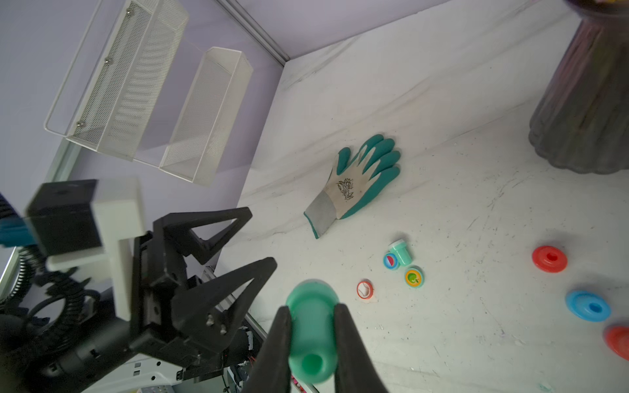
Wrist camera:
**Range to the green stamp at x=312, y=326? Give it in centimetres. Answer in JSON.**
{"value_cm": 7.8}

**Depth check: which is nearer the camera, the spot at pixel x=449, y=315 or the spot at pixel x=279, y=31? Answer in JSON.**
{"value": "spot at pixel x=449, y=315"}

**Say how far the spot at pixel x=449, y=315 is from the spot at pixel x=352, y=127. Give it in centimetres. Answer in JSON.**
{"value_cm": 35.9}

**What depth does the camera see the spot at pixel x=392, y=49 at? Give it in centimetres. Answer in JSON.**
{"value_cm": 47.4}

